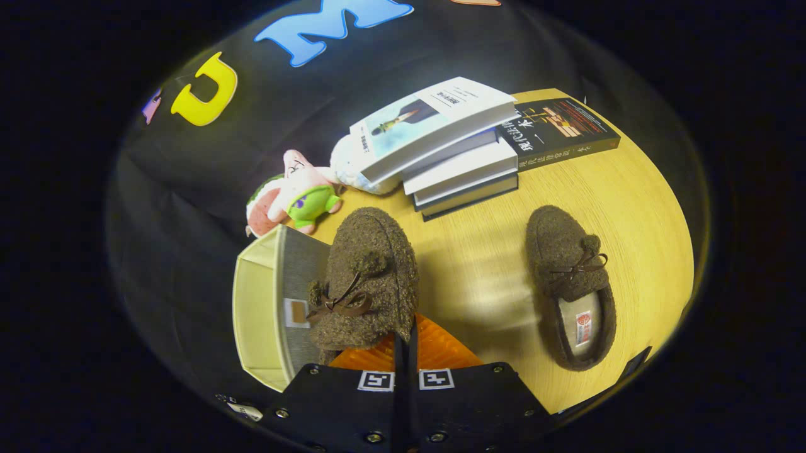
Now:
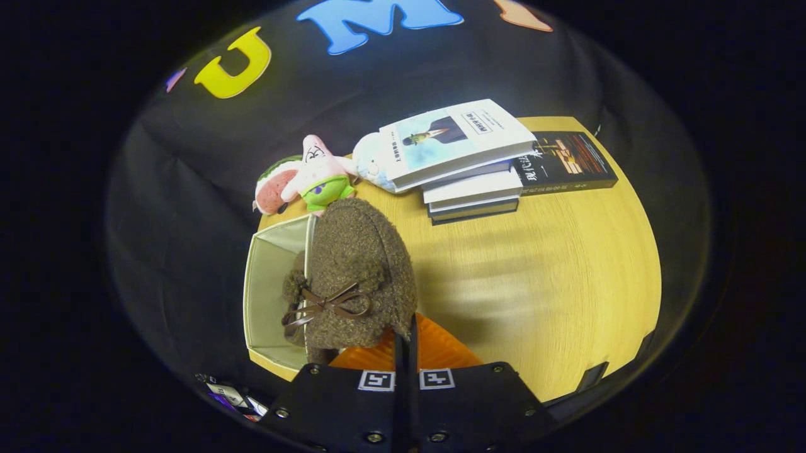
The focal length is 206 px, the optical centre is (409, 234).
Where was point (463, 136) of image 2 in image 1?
[434, 112]
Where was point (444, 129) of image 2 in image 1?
[414, 111]
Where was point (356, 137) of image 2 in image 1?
[333, 144]
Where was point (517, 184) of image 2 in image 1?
[511, 154]
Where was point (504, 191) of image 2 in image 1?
[497, 165]
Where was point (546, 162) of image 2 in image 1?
[539, 130]
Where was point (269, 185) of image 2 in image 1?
[258, 208]
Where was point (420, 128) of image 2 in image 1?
[389, 116]
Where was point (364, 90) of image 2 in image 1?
[334, 96]
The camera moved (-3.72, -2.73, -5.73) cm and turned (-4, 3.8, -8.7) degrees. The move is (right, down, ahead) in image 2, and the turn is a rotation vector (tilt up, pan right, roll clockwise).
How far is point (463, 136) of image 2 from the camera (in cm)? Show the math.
Match in image 1: (434, 112)
Lens distortion: too large to triangulate
Estimated depth ~ 29.0 cm
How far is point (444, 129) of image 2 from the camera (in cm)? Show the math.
Match in image 1: (414, 111)
Lens distortion: too large to triangulate
Estimated depth ~ 31.0 cm
